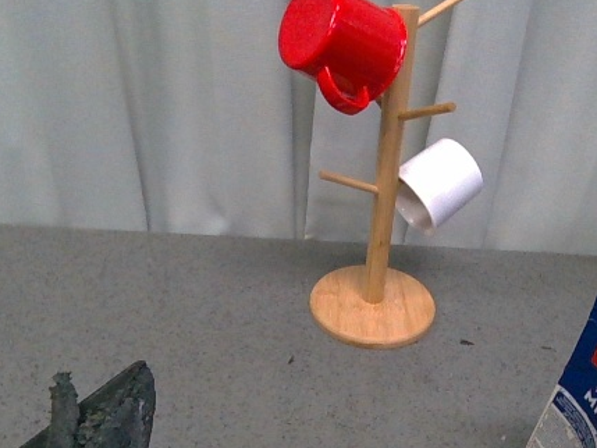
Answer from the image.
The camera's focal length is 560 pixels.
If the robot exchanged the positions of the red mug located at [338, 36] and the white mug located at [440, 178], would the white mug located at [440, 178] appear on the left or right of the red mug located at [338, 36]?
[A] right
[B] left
B
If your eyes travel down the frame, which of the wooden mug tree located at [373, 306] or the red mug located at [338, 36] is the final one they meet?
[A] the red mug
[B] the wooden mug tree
B
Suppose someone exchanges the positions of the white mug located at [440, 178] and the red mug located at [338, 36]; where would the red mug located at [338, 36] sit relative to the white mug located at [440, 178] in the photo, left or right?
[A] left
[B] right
B
